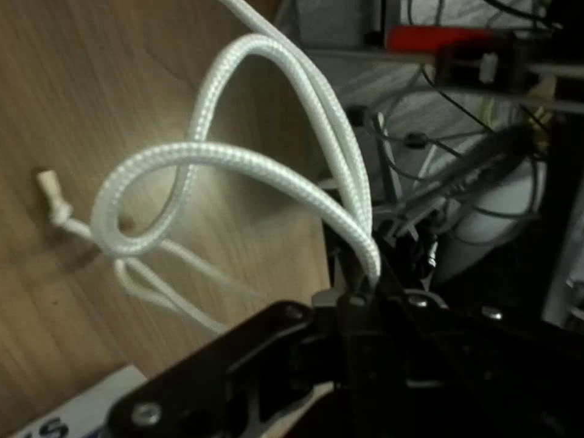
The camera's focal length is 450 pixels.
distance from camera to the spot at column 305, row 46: 11.9 inches
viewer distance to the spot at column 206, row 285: 13.1 inches
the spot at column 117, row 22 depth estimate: 9.1 inches
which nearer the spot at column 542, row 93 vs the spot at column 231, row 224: the spot at column 542, row 93
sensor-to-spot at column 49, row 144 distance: 9.0 inches
